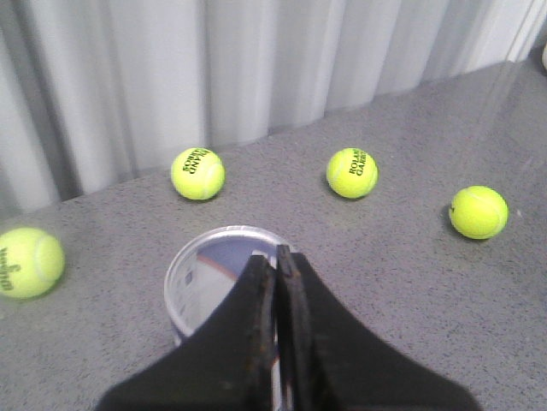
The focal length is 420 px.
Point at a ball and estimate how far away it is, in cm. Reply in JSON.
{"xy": [31, 253], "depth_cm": 39.6}
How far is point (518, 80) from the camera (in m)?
0.901
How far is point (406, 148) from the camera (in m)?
0.680
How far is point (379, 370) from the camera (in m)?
0.065
